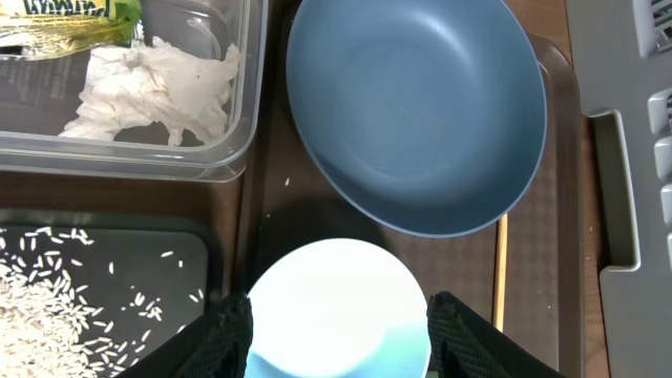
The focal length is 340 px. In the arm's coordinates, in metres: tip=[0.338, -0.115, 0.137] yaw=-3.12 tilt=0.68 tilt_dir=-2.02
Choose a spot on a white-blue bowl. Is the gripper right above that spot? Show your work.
White-blue bowl: pixel (336, 294)
Spot straight below the gripper: (274, 274)
Gap right in the picture: about 0.051 m
Gap up in the picture: about -0.019 m
Picture right, in the arm's axes = (cos(yaw), sin(yaw)) = (cos(-3.12), sin(-3.12)) = (-1.000, -0.022)
Picture up, in the arm's axes = (-sin(yaw), cos(yaw)) = (0.022, -1.000)
Move = gap right * picture right + gap up * picture up = 0.051 * (-1.000, -0.022) + (-0.019) * (0.022, -1.000) = (-0.051, 0.018) m
Target = tip + move = (0.338, -0.115) + (-0.051, 0.018) = (0.287, -0.097) m
Length of the move = sqrt((-0.051)^2 + 0.018^2) = 0.054 m
Lined up (within 0.02 m)? 0.054 >= 0.02, so no
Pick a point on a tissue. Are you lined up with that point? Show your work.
Tissue: pixel (159, 88)
Spot straight below the gripper: (274, 274)
Gap right in the picture: about -0.064 m
Gap up in the picture: about 0.097 m
Picture right, in the arm's axes = (cos(yaw), sin(yaw)) = (cos(-3.12), sin(-3.12)) = (-1.000, -0.022)
Picture up, in the arm's axes = (-sin(yaw), cos(yaw)) = (0.022, -1.000)
Move = gap right * picture right + gap up * picture up = -0.064 * (-1.000, -0.022) + 0.097 * (0.022, -1.000) = (0.066, -0.096) m
Target = tip + move = (0.338, -0.115) + (0.066, -0.096) = (0.404, -0.211) m
Length of the move = sqrt(0.066^2 + (-0.096)^2) = 0.116 m
Lined up (within 0.02 m)? 0.116 >= 0.02, so no
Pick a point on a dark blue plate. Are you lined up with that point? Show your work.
Dark blue plate: pixel (415, 109)
Spot straight below the gripper: (274, 274)
Gap right in the picture: about 0.117 m
Gap up in the picture: about 0.124 m
Picture right, in the arm's axes = (cos(yaw), sin(yaw)) = (cos(-3.12), sin(-3.12)) = (-1.000, -0.022)
Picture up, in the arm's axes = (-sin(yaw), cos(yaw)) = (0.022, -1.000)
Move = gap right * picture right + gap up * picture up = 0.117 * (-1.000, -0.022) + 0.124 * (0.022, -1.000) = (-0.114, -0.127) m
Target = tip + move = (0.338, -0.115) + (-0.114, -0.127) = (0.224, -0.242) m
Length of the move = sqrt((-0.114)^2 + (-0.127)^2) = 0.171 m
Lined up (within 0.02 m)? 0.171 >= 0.02, so no
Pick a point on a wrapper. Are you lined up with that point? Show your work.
Wrapper: pixel (63, 16)
Spot straight below the gripper: (274, 274)
Gap right in the picture: about -0.115 m
Gap up in the picture: about 0.136 m
Picture right, in the arm's axes = (cos(yaw), sin(yaw)) = (cos(-3.12), sin(-3.12)) = (-1.000, -0.022)
Picture up, in the arm's axes = (-sin(yaw), cos(yaw)) = (0.022, -1.000)
Move = gap right * picture right + gap up * picture up = -0.115 * (-1.000, -0.022) + 0.136 * (0.022, -1.000) = (0.118, -0.133) m
Target = tip + move = (0.338, -0.115) + (0.118, -0.133) = (0.456, -0.248) m
Length of the move = sqrt(0.118^2 + (-0.133)^2) = 0.178 m
Lined up (within 0.02 m)? 0.178 >= 0.02, so no
